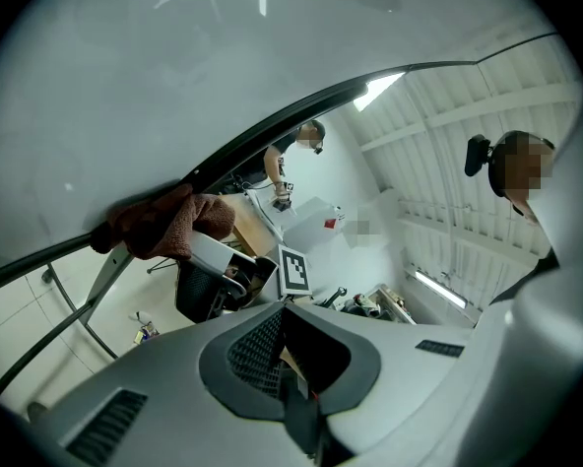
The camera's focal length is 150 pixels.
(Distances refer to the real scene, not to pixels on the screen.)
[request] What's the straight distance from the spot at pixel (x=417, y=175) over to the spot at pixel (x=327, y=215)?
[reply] I get 153 cm.
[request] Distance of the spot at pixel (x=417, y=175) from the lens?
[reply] Its depth is about 177 cm.
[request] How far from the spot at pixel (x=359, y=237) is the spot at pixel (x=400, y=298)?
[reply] Approximately 174 cm.
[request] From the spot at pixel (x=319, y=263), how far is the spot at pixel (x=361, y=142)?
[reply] Approximately 234 cm.
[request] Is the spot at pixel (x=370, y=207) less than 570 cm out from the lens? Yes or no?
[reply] yes
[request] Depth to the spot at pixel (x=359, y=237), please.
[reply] 261 cm from the camera.
